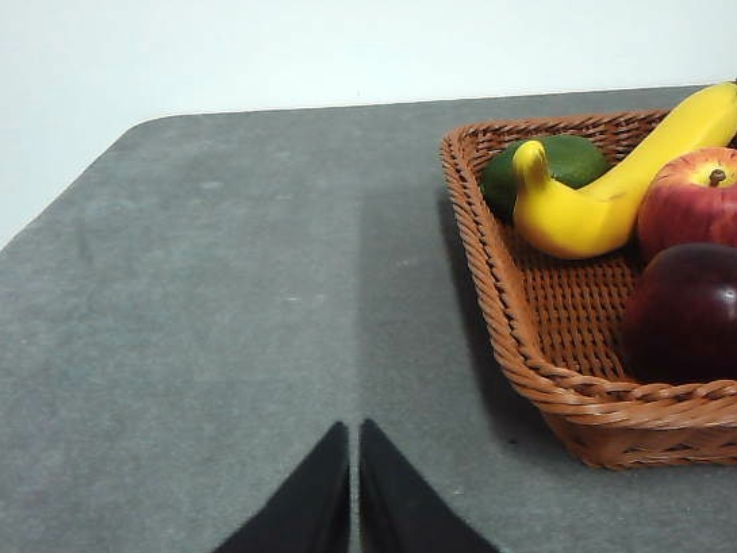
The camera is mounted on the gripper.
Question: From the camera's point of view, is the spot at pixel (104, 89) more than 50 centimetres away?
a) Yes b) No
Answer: a) Yes

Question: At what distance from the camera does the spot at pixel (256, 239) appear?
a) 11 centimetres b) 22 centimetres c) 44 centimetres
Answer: c) 44 centimetres

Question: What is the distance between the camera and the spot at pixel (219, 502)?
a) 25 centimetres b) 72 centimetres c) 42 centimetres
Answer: a) 25 centimetres

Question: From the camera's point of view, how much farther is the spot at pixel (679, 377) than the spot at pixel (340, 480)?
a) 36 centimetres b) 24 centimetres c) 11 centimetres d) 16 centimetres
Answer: d) 16 centimetres

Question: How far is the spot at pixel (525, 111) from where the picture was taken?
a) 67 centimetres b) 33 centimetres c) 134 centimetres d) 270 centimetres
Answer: a) 67 centimetres

